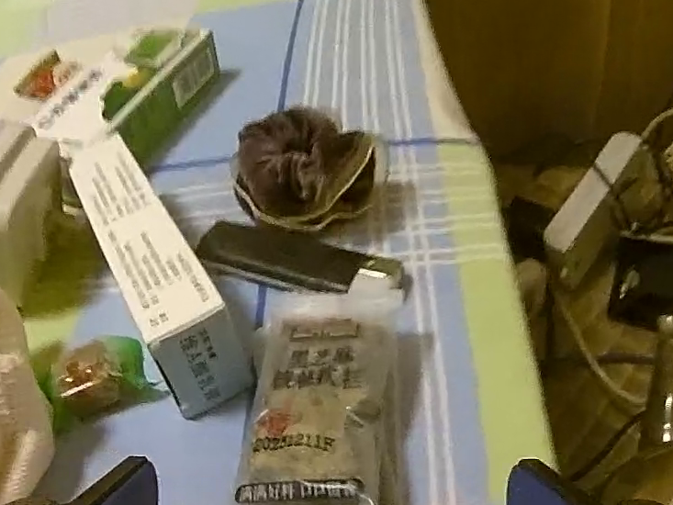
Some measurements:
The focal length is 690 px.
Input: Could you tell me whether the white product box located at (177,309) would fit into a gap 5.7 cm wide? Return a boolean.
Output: true
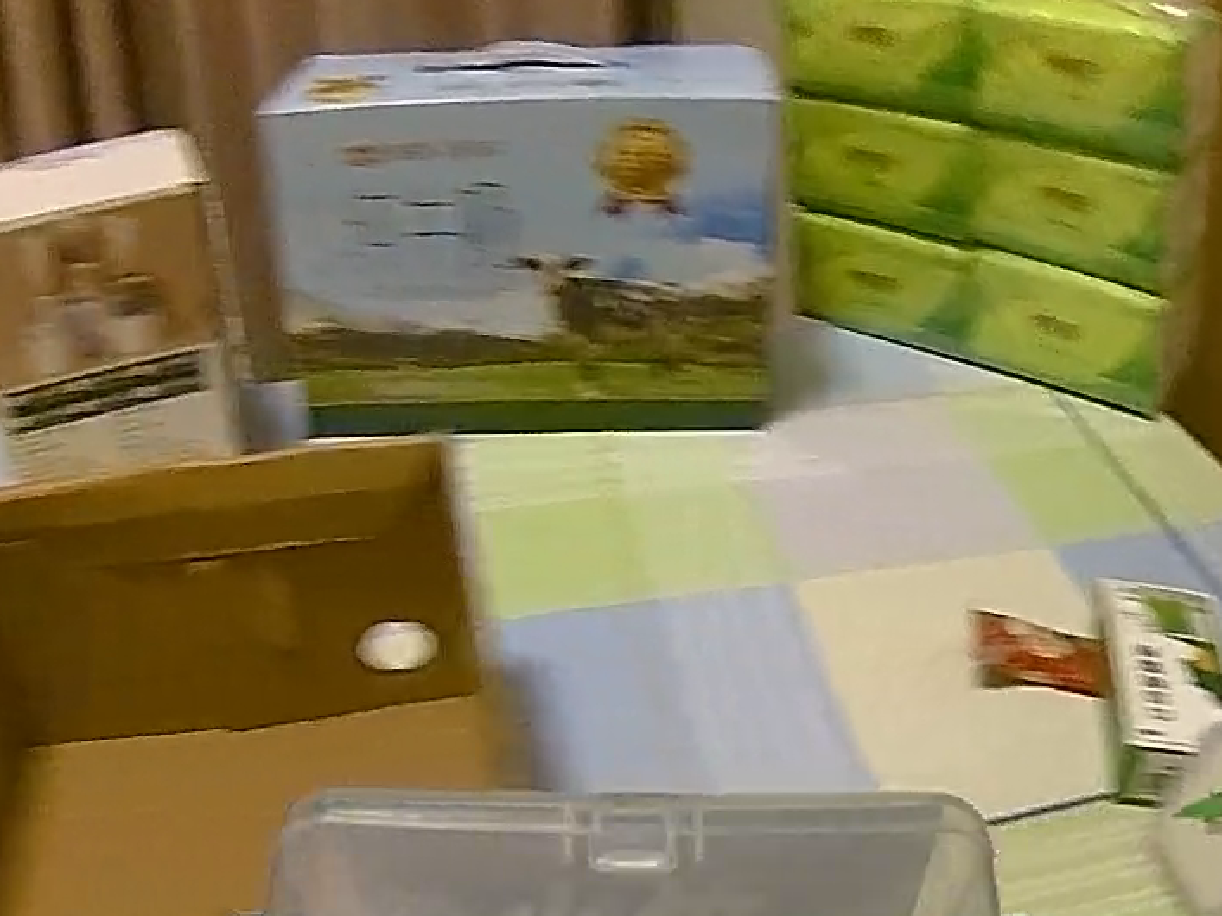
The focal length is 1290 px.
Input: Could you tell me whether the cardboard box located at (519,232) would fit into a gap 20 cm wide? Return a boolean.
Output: false
